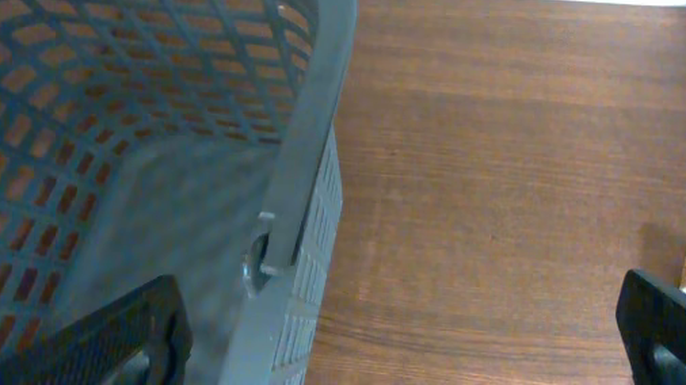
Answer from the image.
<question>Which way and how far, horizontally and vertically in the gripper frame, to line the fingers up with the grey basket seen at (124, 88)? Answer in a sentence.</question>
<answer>Move 25.2 centimeters to the left and 5.7 centimeters down.</answer>
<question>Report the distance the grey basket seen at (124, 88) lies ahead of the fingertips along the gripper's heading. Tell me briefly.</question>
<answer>30.2 centimeters in the pointing direction.</answer>
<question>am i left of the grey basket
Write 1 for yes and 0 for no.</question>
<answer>0</answer>
